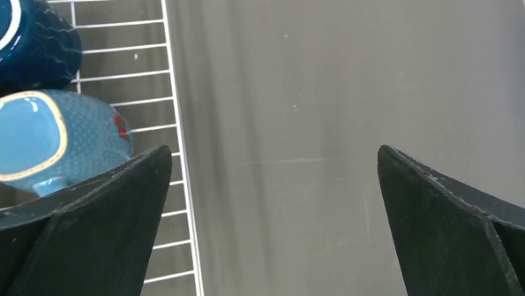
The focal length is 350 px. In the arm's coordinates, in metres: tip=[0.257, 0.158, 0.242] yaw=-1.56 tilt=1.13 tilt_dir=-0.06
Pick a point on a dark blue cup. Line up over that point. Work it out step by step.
Dark blue cup: pixel (31, 37)
Where the gripper would land: (242, 177)
Error right in the image ≈ -0.158 m
Error up in the image ≈ 0.088 m
Image right, in the arm's axes = (cos(yaw), sin(yaw)) = (cos(-1.56), sin(-1.56)) = (0.011, -1.000)
Image up, in the arm's axes = (-sin(yaw), cos(yaw)) = (1.000, 0.011)
Move = error right × image right + error up × image up = -0.158 × (0.011, -1.000) + 0.088 × (1.000, 0.011) = (0.086, 0.159) m
Goal = tip + move = (0.257, 0.158) + (0.086, 0.159) = (0.343, 0.317) m
Length of the move = √(0.086² + 0.159²) = 0.181 m
Already lined up (within 0.02 m)? 0.181 ≥ 0.02, so no
